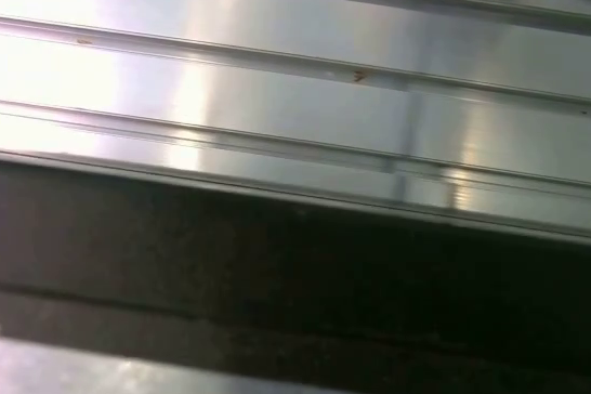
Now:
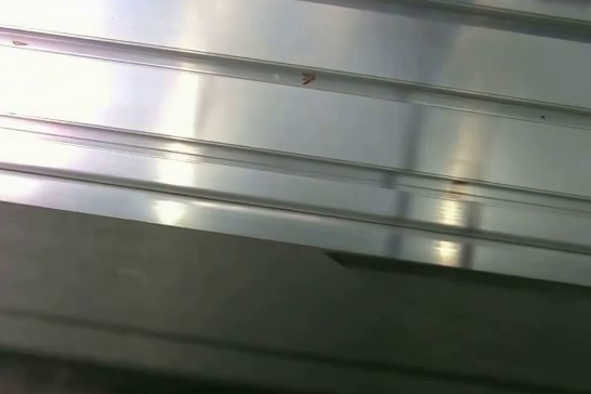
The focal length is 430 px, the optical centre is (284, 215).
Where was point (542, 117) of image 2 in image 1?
[584, 113]
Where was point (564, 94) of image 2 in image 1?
out of view
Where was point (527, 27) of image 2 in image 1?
[571, 27]
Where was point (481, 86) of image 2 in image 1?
[526, 83]
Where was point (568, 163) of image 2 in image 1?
out of view
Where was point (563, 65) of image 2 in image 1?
out of view
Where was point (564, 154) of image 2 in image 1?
out of view
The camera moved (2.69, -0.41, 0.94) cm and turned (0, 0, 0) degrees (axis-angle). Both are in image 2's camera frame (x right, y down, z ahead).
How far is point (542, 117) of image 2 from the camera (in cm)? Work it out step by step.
In image 1: (584, 113)
Lens distortion: small
Without the rotation = (584, 113) rotated by (0, 0, 0) degrees = (584, 113)
Disparity in x = 584 - 542 = 42 px
Pixels from centre = 584 - 284 = 300 px
Depth = (focal length · move right - pixels from centre · move ahead) / disparity = (430 · 2.69 - 300 · 0.94) / 42 = (1156.7 - 282) / 42 = 874.7 / 42 = 20.8 cm
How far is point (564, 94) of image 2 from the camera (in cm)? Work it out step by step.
In image 1: out of view, so can't triangulate
Estimated depth ≈ 20.3 cm
